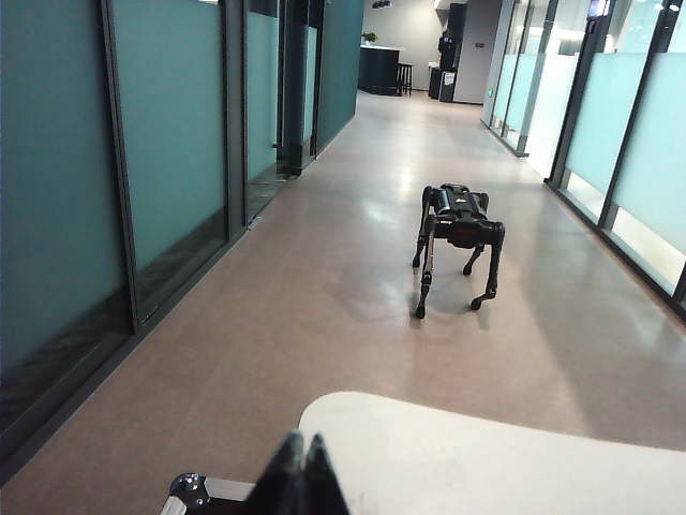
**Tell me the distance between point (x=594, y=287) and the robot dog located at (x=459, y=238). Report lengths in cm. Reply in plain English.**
The straight-line distance between point (x=594, y=287) and the robot dog located at (x=459, y=238) is 110 cm.

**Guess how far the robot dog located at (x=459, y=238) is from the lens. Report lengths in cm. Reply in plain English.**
The range from the camera to the robot dog located at (x=459, y=238) is 206 cm.

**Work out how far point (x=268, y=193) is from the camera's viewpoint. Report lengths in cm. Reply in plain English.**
In this image, the depth of point (x=268, y=193) is roughly 371 cm.

